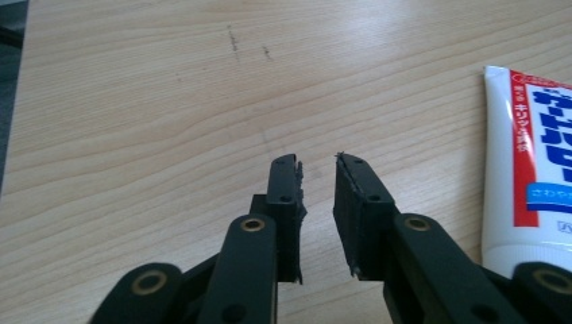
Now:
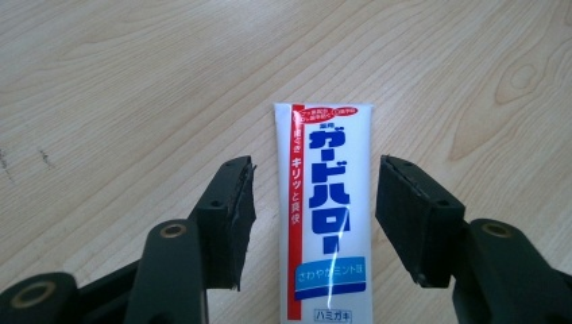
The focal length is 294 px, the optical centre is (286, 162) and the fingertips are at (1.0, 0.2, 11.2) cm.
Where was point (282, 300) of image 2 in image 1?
[498, 209]
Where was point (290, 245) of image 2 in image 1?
[517, 166]
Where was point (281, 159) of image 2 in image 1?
[499, 104]
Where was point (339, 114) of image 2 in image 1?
[563, 86]
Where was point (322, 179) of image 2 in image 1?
[553, 126]
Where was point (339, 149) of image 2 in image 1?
[567, 110]
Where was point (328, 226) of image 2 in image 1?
[566, 161]
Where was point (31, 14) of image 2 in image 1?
out of view
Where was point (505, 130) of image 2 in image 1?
out of view
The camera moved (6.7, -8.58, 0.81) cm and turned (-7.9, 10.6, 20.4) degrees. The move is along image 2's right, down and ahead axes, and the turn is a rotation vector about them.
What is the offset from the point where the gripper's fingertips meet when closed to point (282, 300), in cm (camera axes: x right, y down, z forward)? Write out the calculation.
Same point in image 1: (498, 209)
Lens distortion: small
Corrected for the turn = (498, 209) rotated by (7.9, -10.6, -20.4) degrees = (422, 106)
Shift in y = 106 - 300 = -194 px
Pixels from centre = 106 - 162 = -56 px
Depth = (focal length * move down - pixels from centre * move ahead) / shift = (294 * (-8.58) - (-56) * 0.81) / (-194) = (-2522.52 - (-45.36)) / (-194) = -2477.16 / (-194) = 12.8 cm
Right of the camera = (x - centre x) * depth / focal length = (282 - 286) * 12.8 / 294 = -0.2 cm
Down from the camera = (y - centre y) * depth / focal length = (300 - 162) * 12.8 / 294 = 6.0 cm
From the fingertips = (right, down, depth) - fingertips = (-0.2, 6.0, 12.8) - (1.0, 0.2, 11.2) = (-1.2, 5.8, 1.6) cm
Between the fingers? no
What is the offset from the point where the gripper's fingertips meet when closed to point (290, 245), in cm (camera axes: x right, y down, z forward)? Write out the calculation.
Same point in image 1: (517, 166)
Lens distortion: small
Corrected for the turn = (517, 166) rotated by (7.9, -10.6, -20.4) degrees = (426, 63)
Shift in y = 63 - 245 = -182 px
Pixels from centre = 63 - 162 = -99 px
Depth = (focal length * move down - pixels from centre * move ahead) / shift = (294 * (-8.58) - (-99) * 0.81) / (-182) = (-2522.52 - (-80.19)) / (-182) = -2442.33 / (-182) = 13.4 cm
Right of the camera = (x - centre x) * depth / focal length = (290 - 286) * 13.4 / 294 = 0.2 cm
Down from the camera = (y - centre y) * depth / focal length = (245 - 162) * 13.4 / 294 = 3.8 cm
From the fingertips = (right, down, depth) - fingertips = (0.2, 3.8, 13.4) - (1.0, 0.2, 11.2) = (-0.8, 3.6, 2.2) cm
Between the fingers? no
